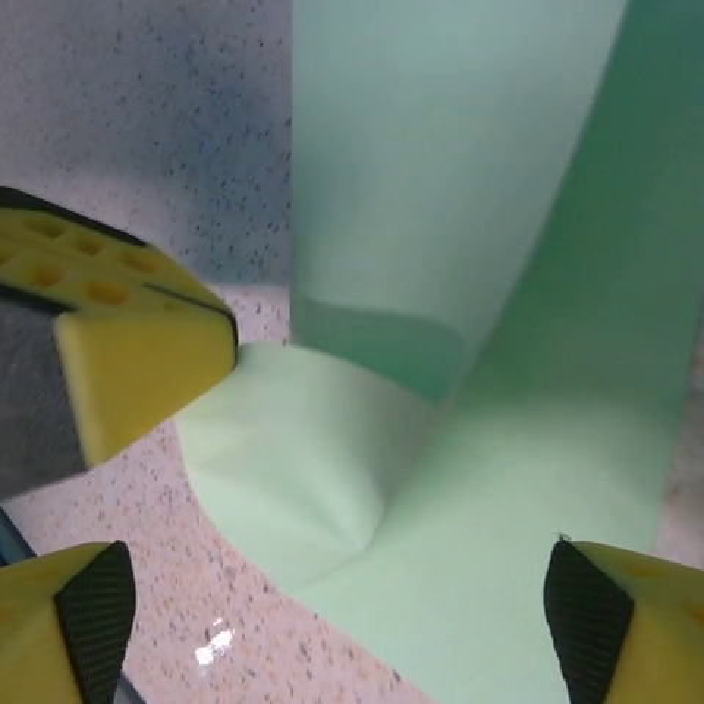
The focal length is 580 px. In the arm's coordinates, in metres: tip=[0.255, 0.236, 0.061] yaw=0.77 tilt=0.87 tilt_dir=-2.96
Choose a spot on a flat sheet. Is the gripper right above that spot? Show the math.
Flat sheet: at (549, 440)
Going straight down, the gripper lands at: (503, 504)
Offset right in the image ≈ 0.011 m
Offset up in the image ≈ 0.016 m
Image right, in the arm's axes = (cos(yaw), sin(yaw)) = (cos(0.77), sin(0.77)) = (0.718, 0.696)
Image up, in the arm's axes = (-sin(yaw), cos(yaw)) = (-0.696, 0.718)
Move = offset right × image right + offset up × image up = 0.011 × (0.718, 0.696) + 0.016 × (-0.696, 0.718) = (-0.003, 0.019) m
Target = tip + move = (0.255, 0.236) + (-0.003, 0.019) = (0.252, 0.255) m
Distance to move = √((-0.003)² + 0.019²) = 0.019 m
Lined up (within 0.02 m)? 0.019 < 0.02, so yes
